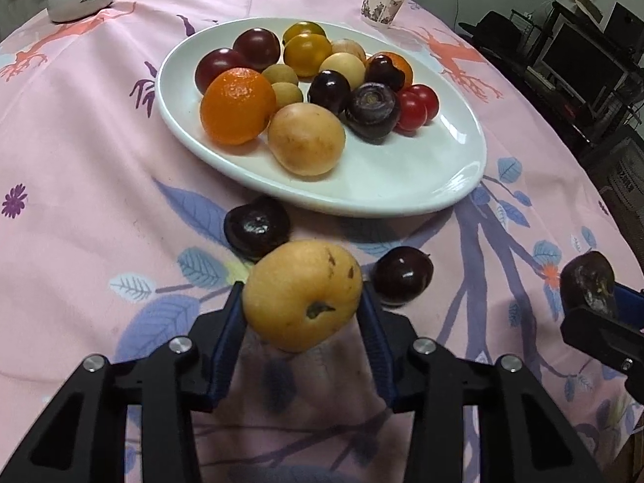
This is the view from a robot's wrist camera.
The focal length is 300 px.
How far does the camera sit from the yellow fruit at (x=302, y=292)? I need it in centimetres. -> The z-distance from the camera to the yellow fruit at (x=302, y=292) is 9.6 cm.
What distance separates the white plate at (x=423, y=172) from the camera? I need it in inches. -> The white plate at (x=423, y=172) has a depth from the camera of 8.0 in.
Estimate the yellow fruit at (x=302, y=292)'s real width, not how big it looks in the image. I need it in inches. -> The yellow fruit at (x=302, y=292) is approximately 1.7 in in width.
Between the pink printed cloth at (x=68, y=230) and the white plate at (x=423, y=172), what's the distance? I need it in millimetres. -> The straight-line distance between the pink printed cloth at (x=68, y=230) and the white plate at (x=423, y=172) is 231 mm.
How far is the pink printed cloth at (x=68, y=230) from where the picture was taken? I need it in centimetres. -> From the lens, the pink printed cloth at (x=68, y=230) is about 13.2 cm away.
